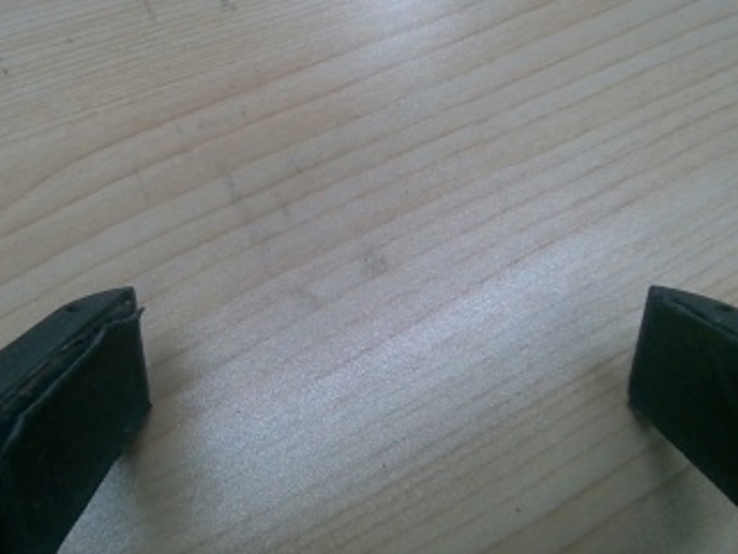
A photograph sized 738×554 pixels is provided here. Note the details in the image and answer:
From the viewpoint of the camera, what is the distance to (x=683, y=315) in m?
0.080

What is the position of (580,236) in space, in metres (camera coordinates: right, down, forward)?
(0.048, -0.009, 0.118)

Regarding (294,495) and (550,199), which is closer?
(294,495)

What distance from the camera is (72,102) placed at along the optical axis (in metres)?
0.126

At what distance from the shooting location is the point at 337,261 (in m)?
0.111

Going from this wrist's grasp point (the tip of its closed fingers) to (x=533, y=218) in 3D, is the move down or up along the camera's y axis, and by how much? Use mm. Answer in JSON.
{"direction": "up", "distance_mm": 21}

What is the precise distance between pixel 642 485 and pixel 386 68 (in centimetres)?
11.4

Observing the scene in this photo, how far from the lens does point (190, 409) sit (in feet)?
0.316

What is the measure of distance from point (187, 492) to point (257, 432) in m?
0.016

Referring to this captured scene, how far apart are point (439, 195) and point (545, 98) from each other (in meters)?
0.044

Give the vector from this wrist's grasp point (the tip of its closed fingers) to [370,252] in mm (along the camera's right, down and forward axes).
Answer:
(-2, -13, -1)

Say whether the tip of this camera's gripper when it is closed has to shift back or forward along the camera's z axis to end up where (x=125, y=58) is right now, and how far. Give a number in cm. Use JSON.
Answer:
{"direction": "forward", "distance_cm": 2.0}

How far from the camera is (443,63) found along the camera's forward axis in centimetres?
13.9

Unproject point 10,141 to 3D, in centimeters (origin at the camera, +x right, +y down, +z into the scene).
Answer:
(-9.1, -3.4, 12.0)

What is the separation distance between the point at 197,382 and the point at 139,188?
0.166ft

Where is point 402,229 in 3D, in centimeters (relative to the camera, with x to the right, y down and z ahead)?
(0.7, -1.1, 11.6)

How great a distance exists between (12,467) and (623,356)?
107 mm

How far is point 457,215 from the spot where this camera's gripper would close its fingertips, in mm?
29

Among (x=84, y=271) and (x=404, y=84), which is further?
(x=404, y=84)

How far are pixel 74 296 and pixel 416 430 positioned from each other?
0.078 meters

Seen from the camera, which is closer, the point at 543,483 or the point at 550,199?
the point at 543,483

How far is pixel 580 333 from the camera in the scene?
0.355 ft

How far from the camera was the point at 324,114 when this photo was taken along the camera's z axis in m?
0.129

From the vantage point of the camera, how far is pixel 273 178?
4.71 inches

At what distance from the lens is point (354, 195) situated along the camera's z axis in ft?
0.390
